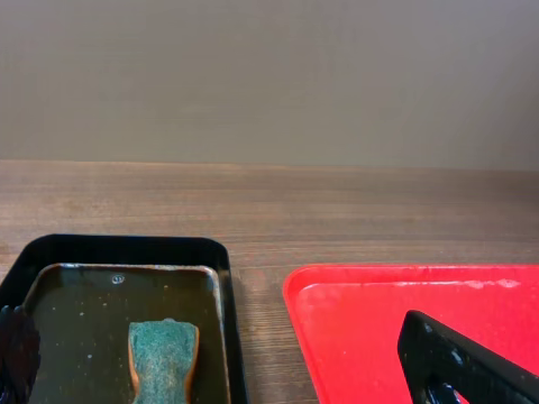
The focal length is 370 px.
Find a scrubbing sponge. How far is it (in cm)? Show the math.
Pixel: (162, 340)
Endpoints: (130, 361), (195, 361)
Apparent size = 195 − 130 = 65 px
Physical size ≈ 4.5 cm
Depth = focal length × physical size / apparent size = 370 × 4.5 / 65 = 25.6 cm
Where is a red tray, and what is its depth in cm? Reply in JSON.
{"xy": [503, 303], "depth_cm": 36.4}
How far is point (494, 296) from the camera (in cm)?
37.2
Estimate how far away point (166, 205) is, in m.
0.493
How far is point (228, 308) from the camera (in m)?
0.310
